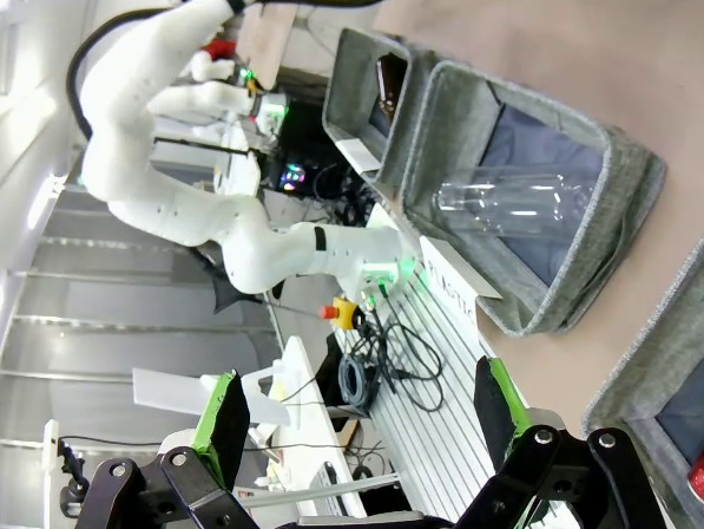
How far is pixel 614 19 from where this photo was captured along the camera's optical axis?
36.8 cm

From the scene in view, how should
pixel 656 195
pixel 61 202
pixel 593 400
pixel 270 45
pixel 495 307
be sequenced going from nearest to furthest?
1. pixel 593 400
2. pixel 656 195
3. pixel 495 307
4. pixel 270 45
5. pixel 61 202

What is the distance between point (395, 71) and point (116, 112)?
478 millimetres

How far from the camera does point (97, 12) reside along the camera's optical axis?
12.701 feet

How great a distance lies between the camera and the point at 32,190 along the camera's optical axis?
332.2 cm

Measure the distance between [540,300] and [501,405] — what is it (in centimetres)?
38.2

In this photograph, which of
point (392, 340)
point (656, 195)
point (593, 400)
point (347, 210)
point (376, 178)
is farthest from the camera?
point (347, 210)

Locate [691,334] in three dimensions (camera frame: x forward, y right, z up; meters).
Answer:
(0.282, 0.291, -0.057)

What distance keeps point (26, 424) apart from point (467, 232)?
127.37 inches

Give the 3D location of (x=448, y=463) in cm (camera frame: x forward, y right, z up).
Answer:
(77.2, 19.2, -39.0)

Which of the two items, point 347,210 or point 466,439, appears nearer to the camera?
point 466,439

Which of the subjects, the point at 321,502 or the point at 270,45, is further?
the point at 270,45

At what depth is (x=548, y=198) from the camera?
0.464m

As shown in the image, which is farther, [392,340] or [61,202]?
[61,202]

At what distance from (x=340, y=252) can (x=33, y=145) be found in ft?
13.021

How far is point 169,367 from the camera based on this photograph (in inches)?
126.78

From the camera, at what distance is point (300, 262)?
34.94 inches

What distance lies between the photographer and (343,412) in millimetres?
1119

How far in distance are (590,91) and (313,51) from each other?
157.6 cm

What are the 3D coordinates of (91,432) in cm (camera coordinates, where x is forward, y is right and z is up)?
(253.3, -187.6, -120.0)

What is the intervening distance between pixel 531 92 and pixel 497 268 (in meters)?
0.226

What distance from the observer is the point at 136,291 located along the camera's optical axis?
11.699 ft

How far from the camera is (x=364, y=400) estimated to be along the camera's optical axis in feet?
3.309
